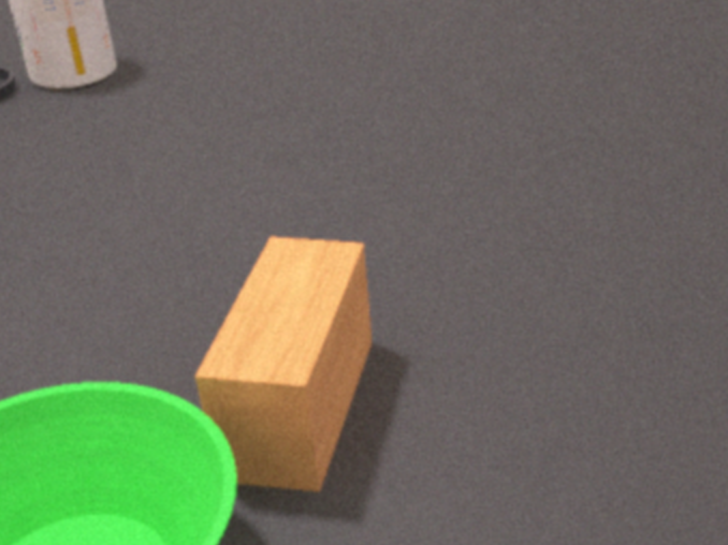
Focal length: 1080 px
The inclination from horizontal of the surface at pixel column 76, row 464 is 57 degrees.
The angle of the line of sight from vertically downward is 55 degrees.
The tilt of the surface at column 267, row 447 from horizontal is 90 degrees.
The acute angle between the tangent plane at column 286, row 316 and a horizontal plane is 0 degrees.
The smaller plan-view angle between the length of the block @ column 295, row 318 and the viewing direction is 16 degrees.
